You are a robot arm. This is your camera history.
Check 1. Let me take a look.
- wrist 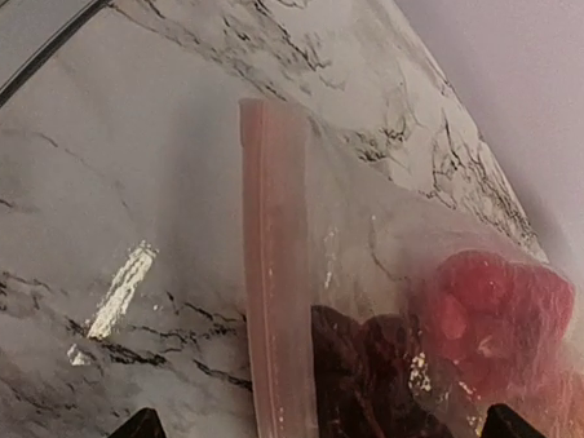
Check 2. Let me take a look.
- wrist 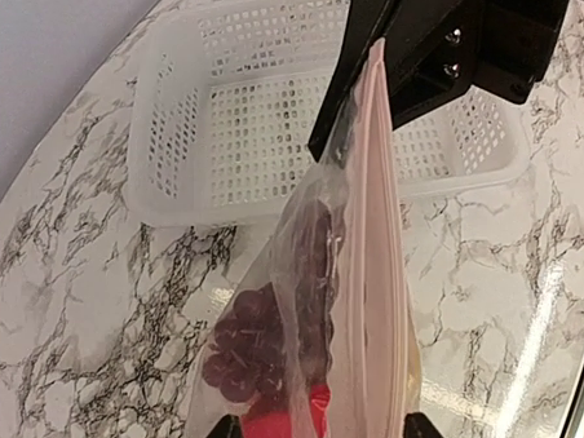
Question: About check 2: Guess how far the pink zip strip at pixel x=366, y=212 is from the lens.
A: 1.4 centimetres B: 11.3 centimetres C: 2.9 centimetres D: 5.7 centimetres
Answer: B: 11.3 centimetres

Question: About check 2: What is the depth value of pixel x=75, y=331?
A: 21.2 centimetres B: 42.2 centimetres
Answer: B: 42.2 centimetres

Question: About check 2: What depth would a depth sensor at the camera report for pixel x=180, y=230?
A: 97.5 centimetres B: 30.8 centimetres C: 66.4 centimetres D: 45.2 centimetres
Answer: D: 45.2 centimetres

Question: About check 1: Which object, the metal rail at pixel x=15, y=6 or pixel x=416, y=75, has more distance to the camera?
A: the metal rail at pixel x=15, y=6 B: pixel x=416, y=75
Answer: B: pixel x=416, y=75

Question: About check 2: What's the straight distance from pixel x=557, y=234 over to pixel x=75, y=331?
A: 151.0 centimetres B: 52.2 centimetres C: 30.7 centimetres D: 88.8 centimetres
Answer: B: 52.2 centimetres

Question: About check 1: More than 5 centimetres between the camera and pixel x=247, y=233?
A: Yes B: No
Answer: A: Yes

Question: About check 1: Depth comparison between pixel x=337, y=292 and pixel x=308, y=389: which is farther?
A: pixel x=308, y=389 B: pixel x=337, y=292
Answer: B: pixel x=337, y=292

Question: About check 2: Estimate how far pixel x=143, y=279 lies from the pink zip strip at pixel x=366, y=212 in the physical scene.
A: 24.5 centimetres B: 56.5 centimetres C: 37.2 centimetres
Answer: C: 37.2 centimetres

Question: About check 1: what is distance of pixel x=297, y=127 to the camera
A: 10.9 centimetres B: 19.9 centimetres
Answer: A: 10.9 centimetres

